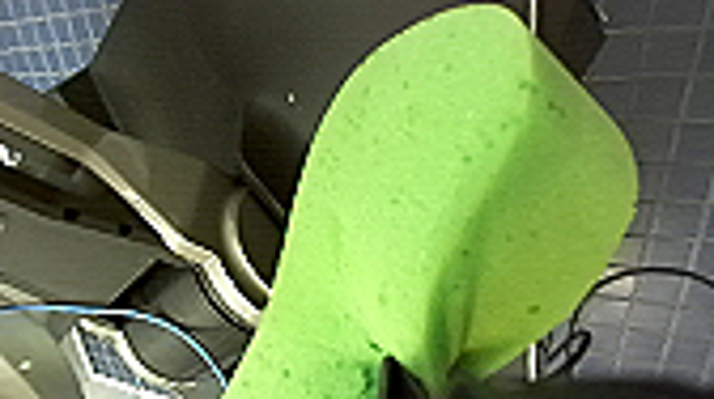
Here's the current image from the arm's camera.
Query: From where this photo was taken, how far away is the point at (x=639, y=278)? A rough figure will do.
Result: The depth of the point at (x=639, y=278) is 51 centimeters.
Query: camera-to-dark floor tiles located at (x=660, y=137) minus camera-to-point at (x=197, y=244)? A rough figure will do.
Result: Along the depth axis, the dark floor tiles located at (x=660, y=137) lie beyond the point at (x=197, y=244) by 22 centimeters.
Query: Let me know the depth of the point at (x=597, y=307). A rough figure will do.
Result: From the lens, the point at (x=597, y=307) is about 54 centimeters away.
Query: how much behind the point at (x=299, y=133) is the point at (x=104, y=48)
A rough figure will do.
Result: In this image, the point at (x=104, y=48) is behind the point at (x=299, y=133) by roughly 15 centimeters.
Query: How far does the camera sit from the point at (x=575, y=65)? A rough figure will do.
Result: The estimated depth of the point at (x=575, y=65) from the camera is 27 centimeters.
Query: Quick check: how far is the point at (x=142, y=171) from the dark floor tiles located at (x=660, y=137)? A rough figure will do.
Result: The estimated distance from the dark floor tiles located at (x=660, y=137) to the point at (x=142, y=171) is 57 centimeters.
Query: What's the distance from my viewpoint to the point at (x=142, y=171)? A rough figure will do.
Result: The range from the camera to the point at (x=142, y=171) is 25 centimeters.
